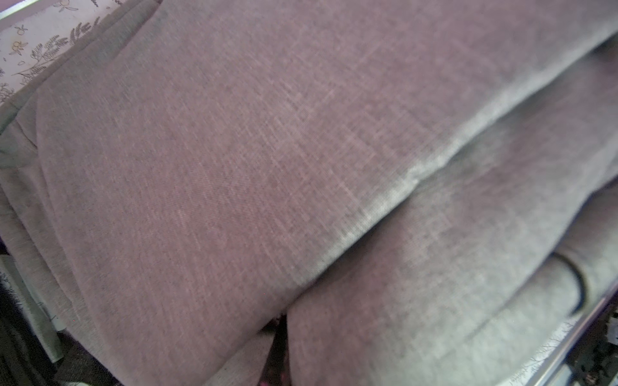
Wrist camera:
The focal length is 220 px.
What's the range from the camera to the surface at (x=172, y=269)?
It's 9.2 cm away.

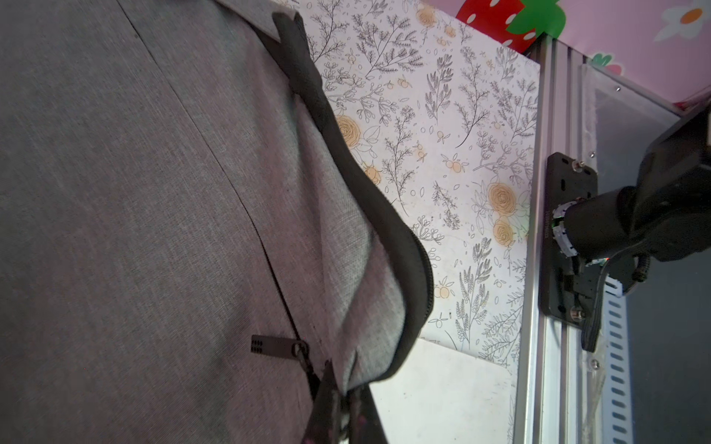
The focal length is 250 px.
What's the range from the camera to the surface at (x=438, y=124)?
It's 29.5 cm away.

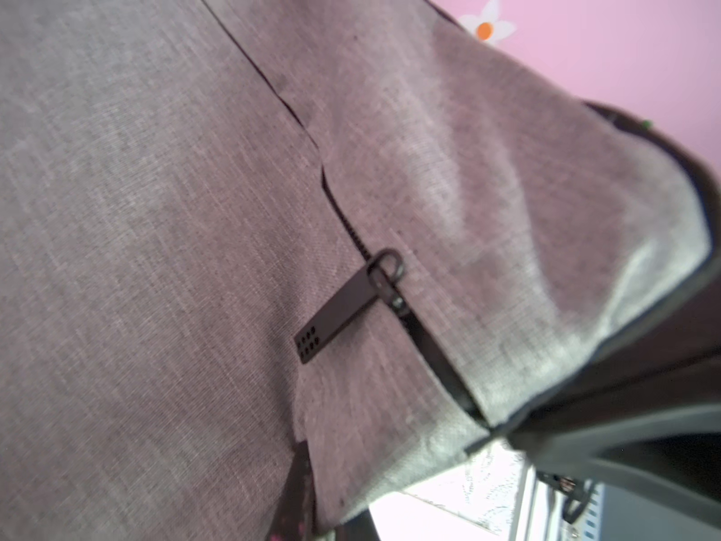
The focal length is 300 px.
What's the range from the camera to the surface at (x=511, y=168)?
It's 7.2 cm away.

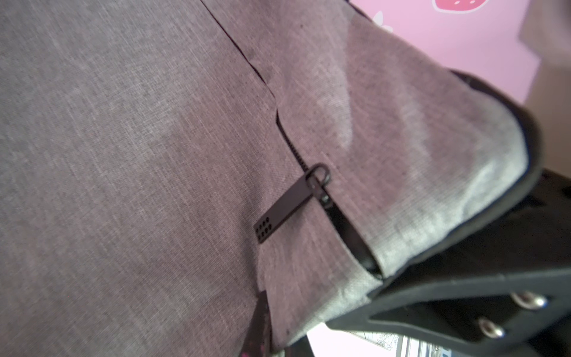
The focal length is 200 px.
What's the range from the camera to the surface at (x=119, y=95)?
It's 9.7 cm away.

